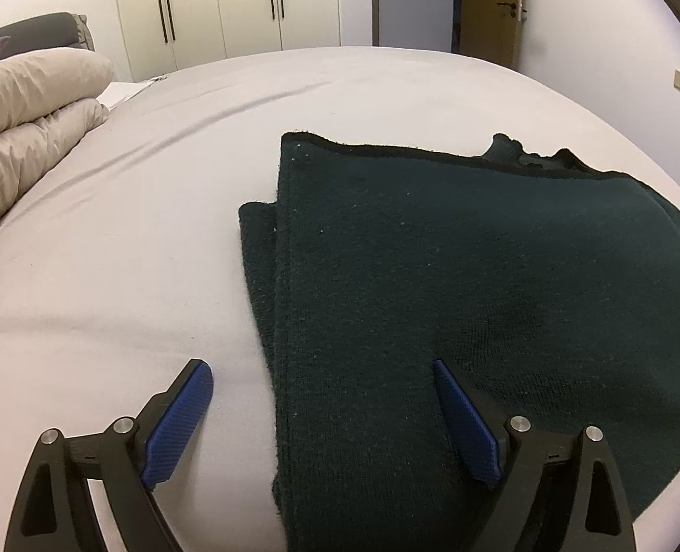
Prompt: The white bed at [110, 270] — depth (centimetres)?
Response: Estimated at 16.7 centimetres.

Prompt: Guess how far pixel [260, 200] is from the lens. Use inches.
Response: Close to 8.7 inches.

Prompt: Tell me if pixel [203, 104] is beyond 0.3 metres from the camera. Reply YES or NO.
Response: YES

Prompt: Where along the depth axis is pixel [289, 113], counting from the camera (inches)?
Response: 14.1 inches from the camera.

